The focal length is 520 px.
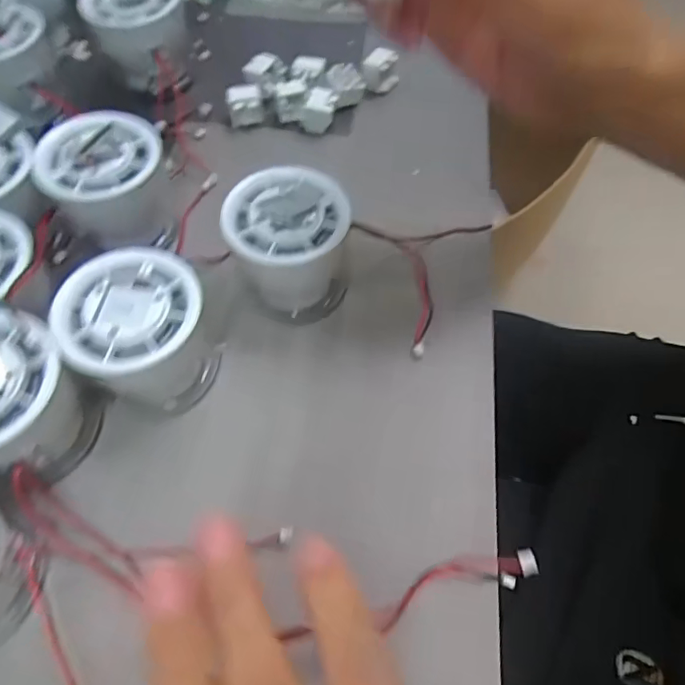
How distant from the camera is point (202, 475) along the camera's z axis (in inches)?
9.21

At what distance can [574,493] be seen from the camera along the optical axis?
1.397ft

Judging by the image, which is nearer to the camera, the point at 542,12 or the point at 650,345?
the point at 542,12

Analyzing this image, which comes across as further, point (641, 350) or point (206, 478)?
point (641, 350)

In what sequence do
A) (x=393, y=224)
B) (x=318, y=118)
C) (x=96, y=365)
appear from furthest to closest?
(x=393, y=224)
(x=318, y=118)
(x=96, y=365)

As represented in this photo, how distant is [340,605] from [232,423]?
0.12m

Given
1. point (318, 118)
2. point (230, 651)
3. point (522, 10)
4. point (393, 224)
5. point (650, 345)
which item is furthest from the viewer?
point (650, 345)

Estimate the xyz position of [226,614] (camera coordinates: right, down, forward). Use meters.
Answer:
(-0.029, 0.068, 0.131)

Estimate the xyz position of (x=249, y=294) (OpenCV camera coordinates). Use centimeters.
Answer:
(-4.8, -2.5, 26.7)

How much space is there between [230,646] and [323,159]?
318 mm

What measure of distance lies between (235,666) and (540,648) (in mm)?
318

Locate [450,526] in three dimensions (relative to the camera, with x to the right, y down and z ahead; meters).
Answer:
(0.046, 0.079, 0.224)

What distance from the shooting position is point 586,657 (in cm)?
34.9

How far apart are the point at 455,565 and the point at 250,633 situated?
0.368ft

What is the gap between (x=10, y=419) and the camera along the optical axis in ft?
0.62

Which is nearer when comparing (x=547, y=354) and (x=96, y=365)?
(x=96, y=365)

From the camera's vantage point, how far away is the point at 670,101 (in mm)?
216

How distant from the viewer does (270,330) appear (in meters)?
0.27

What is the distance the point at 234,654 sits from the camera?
123 millimetres

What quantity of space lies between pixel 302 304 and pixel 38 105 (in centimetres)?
20.8

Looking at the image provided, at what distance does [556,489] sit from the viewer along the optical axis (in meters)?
0.43

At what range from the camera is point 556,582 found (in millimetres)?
388

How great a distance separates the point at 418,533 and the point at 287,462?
67 mm
